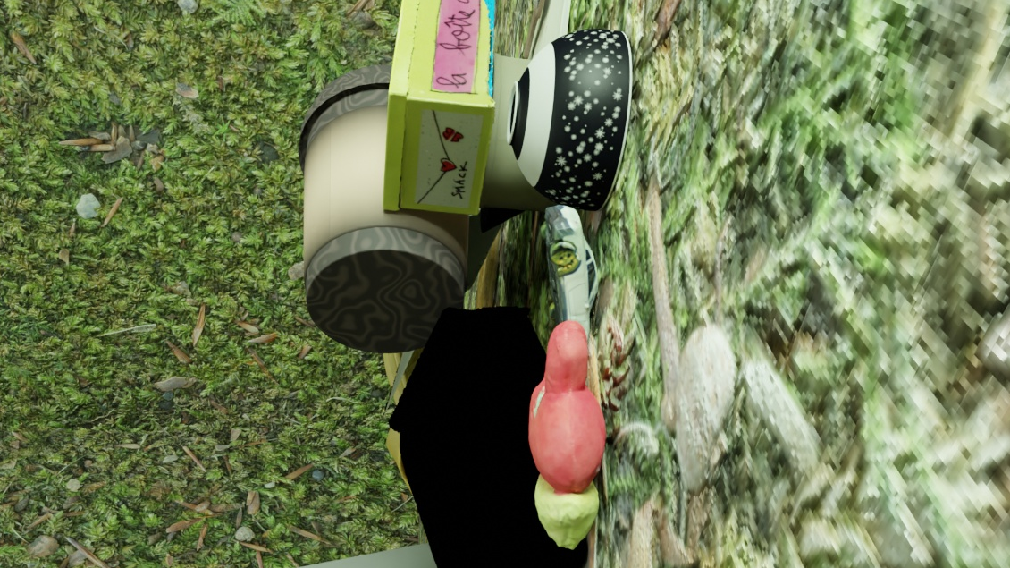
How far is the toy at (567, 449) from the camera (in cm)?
49.6
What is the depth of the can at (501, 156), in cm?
69.3
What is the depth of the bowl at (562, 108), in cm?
55.5
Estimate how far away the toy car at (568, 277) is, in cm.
55.3
